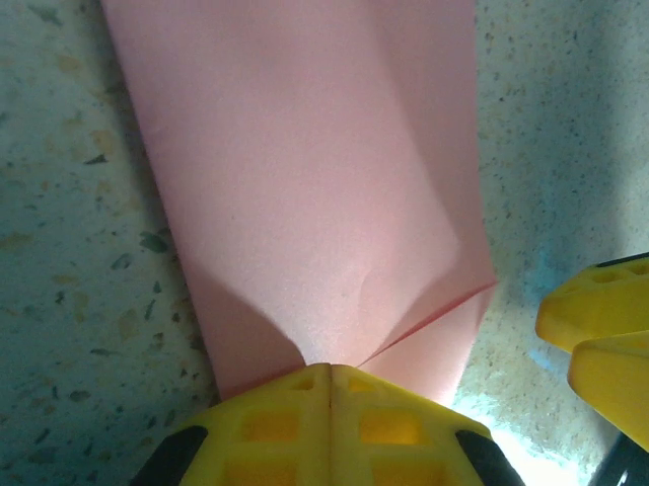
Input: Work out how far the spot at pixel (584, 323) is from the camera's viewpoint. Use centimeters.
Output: Maybe 14.4 centimetres.
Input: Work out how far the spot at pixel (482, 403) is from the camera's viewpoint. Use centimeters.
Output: Maybe 15.6 centimetres.
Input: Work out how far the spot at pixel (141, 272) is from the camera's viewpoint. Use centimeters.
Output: Maybe 6.9 centimetres.
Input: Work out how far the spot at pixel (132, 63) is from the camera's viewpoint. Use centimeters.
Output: Maybe 6.2 centimetres.
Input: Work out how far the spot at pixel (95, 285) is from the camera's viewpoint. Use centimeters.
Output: Maybe 6.4 centimetres.
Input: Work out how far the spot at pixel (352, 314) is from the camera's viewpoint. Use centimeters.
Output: Maybe 10.0 centimetres.
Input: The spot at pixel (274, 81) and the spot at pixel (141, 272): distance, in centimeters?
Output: My estimate is 4.4 centimetres.
